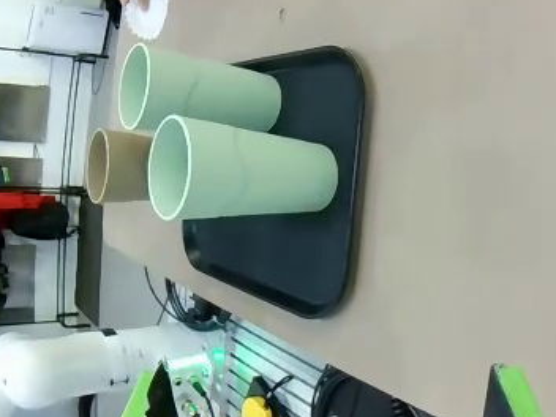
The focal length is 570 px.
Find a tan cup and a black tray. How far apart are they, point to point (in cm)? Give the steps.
Tan cup: at (116, 154), depth ≈ 59.7 cm
Black tray: at (288, 259), depth ≈ 59.9 cm
Gap in the image plane ≈ 22.2 cm
Depth gap = 59.9 - 59.7 = 0.2 cm
Distance = sqrt(gap in the image plane^2 + depth gap^2) = sqrt(22.2^2 + 0.2^2) = 22.2 cm
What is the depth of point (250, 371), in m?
0.929
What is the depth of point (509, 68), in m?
0.390
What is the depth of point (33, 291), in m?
4.077
